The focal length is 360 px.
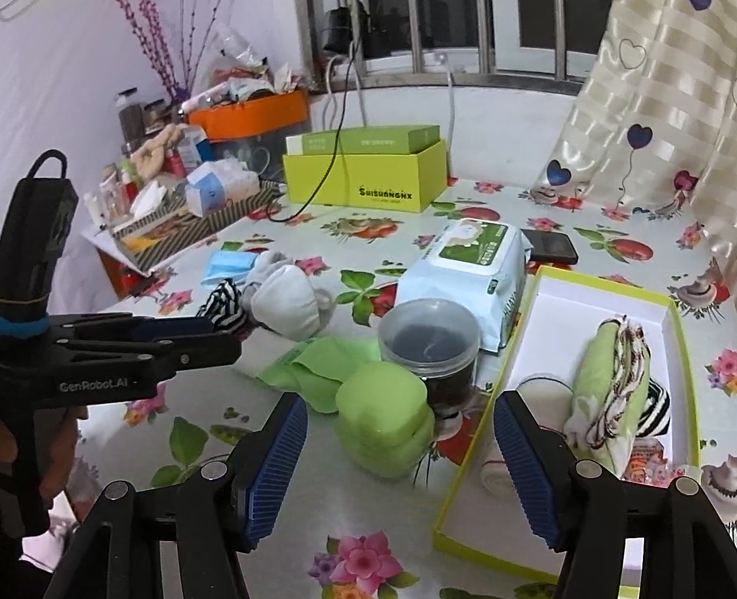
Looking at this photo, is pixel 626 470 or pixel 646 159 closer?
pixel 626 470

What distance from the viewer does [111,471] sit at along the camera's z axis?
0.727ft

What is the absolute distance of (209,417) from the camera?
0.881ft

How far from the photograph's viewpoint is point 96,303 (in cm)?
100.3

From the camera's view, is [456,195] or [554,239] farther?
[456,195]

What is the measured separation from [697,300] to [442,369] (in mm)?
339

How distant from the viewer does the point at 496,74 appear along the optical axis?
528 millimetres

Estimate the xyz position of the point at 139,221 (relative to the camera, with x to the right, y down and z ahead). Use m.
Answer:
(-0.522, -0.175, 0.681)

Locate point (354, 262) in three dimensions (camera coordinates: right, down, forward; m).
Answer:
(-0.018, -0.045, 0.444)

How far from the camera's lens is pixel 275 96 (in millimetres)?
669

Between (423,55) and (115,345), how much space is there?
715mm

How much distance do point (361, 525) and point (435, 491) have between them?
51mm

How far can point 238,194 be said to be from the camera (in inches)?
26.72

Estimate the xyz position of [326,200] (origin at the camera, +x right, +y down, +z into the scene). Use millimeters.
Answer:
(-76, -177, 627)

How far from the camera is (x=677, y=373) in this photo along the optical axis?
0.700 feet

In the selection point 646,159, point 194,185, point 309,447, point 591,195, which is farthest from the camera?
point 194,185

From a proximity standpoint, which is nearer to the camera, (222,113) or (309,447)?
(309,447)

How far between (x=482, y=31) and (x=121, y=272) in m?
1.173

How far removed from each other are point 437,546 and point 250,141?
0.803 meters

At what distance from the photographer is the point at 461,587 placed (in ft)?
0.478

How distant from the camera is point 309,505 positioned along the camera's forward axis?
202 mm

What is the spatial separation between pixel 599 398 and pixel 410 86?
0.671 metres

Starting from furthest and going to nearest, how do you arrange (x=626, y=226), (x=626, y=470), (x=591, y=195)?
(x=591, y=195), (x=626, y=226), (x=626, y=470)
